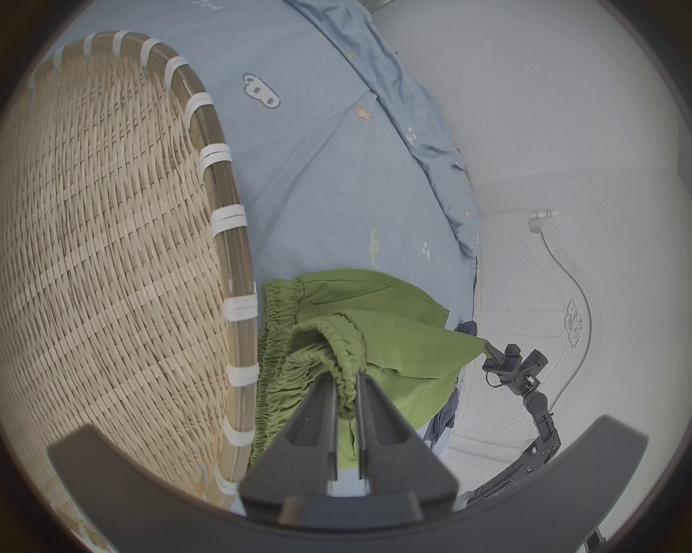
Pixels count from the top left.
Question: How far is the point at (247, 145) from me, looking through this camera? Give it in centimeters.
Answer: Approximately 13.0 centimetres

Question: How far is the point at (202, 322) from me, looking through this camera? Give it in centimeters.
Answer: Approximately 8.9 centimetres

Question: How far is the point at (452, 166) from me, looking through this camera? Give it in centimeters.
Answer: Approximately 48.7 centimetres

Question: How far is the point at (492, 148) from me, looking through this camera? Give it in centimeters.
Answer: Approximately 100.1 centimetres

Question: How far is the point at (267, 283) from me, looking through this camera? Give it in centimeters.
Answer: Approximately 14.1 centimetres

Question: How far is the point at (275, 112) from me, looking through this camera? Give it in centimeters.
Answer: Approximately 14.7 centimetres

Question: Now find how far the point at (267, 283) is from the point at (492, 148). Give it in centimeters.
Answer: Approximately 174.8 centimetres

